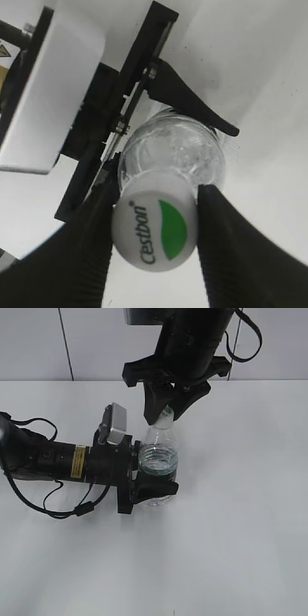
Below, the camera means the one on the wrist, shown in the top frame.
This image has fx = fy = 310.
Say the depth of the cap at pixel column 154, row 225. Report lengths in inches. 4.0 in.
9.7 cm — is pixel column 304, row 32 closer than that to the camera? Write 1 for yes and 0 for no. 0
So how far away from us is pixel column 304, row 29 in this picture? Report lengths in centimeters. 23.2 cm from the camera.
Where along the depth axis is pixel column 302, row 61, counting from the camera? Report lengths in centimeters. About 23.8 cm from the camera.
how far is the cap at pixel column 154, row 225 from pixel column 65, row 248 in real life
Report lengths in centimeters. Straight line: 3.3 cm.
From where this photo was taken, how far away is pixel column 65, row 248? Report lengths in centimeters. Around 7.8 cm.
